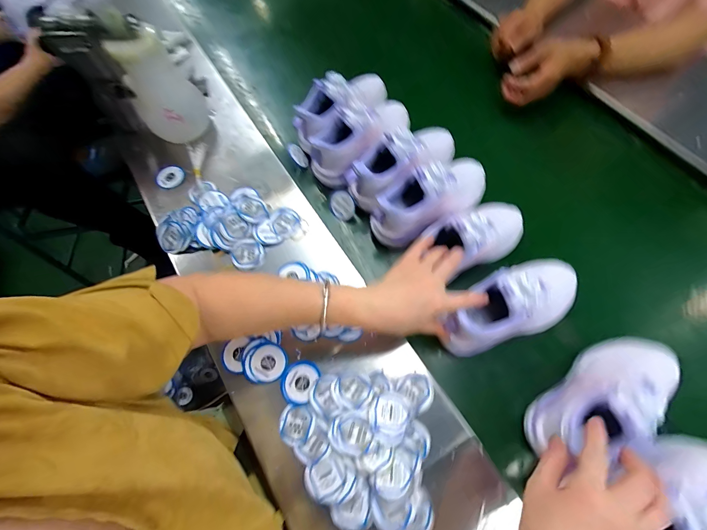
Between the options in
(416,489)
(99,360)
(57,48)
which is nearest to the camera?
(99,360)

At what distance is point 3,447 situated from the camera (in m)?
0.169

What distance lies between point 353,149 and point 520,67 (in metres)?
0.325

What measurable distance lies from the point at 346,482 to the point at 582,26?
96.7 centimetres

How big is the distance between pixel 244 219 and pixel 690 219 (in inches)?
29.62

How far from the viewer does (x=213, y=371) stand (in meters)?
0.787

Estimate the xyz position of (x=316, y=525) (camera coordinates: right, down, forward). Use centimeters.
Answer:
(-5.3, 36.8, 43.7)

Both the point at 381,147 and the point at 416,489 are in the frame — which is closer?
the point at 416,489

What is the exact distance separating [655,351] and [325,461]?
432 mm

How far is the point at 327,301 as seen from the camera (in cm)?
34.6

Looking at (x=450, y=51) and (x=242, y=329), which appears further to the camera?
(x=450, y=51)

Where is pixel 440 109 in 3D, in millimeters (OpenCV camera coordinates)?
(195, -349, 694)

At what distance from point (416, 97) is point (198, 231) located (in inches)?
20.84

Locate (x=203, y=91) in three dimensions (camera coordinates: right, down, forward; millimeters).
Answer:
(-303, -351, 625)

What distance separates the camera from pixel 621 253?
0.589m

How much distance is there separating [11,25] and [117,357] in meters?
0.838

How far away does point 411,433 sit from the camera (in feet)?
1.248

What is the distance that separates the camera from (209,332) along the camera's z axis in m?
0.355

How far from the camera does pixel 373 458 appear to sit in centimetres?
36.1

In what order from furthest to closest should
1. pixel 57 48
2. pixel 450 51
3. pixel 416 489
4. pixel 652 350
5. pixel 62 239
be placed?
pixel 62 239 → pixel 450 51 → pixel 57 48 → pixel 652 350 → pixel 416 489

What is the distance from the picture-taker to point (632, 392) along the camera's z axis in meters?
0.330

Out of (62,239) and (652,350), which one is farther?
(62,239)

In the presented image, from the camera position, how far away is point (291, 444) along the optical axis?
376 mm
